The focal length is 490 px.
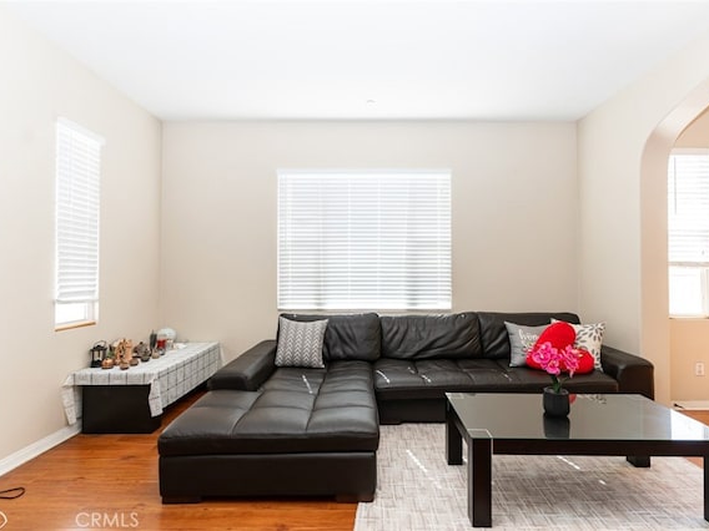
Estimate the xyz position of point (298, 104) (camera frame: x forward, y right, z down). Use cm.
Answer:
(463, -52, -152)

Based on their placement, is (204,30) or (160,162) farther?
(160,162)

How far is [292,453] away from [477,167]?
363cm

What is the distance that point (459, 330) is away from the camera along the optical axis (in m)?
4.60

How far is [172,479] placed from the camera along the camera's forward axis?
2610 millimetres

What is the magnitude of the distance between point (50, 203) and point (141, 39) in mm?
1309

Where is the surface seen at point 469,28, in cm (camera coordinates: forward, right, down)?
(319, 76, -155)

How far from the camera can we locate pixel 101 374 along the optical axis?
3728 mm

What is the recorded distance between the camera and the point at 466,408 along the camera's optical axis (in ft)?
9.51

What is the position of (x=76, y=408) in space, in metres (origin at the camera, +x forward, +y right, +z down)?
(3.78, -2.10, 1.08)

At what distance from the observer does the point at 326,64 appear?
3.75 metres

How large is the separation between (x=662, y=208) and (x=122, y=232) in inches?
183

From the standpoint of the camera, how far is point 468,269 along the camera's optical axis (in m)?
5.13

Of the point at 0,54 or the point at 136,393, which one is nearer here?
the point at 0,54

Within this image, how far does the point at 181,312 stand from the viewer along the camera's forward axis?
518 cm

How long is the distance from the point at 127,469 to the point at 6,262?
1.49 meters

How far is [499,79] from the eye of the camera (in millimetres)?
4009

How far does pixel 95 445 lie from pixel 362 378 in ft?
6.48

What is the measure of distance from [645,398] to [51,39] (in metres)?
4.76

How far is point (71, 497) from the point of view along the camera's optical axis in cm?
274

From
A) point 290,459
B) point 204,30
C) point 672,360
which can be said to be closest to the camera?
point 290,459

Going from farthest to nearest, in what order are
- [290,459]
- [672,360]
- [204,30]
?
1. [672,360]
2. [204,30]
3. [290,459]

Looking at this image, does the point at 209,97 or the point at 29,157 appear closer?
the point at 29,157
